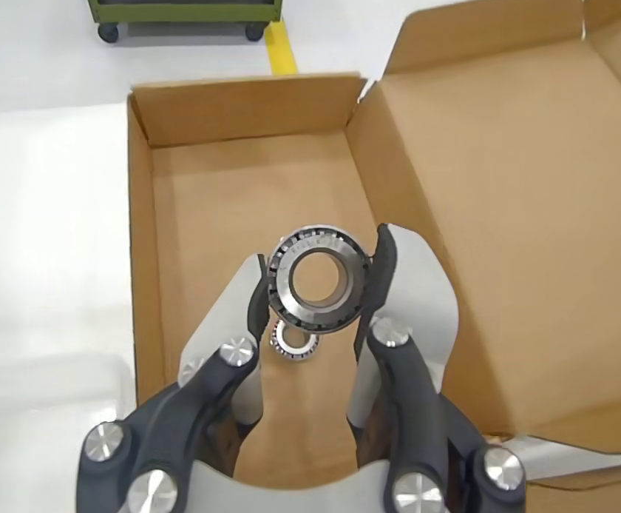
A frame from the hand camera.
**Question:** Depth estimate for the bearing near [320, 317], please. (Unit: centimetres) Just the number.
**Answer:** 12.7

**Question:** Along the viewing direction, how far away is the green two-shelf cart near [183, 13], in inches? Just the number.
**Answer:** 45.8

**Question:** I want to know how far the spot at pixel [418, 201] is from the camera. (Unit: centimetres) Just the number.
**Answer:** 27.6

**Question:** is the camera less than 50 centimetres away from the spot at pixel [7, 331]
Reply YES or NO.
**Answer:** YES

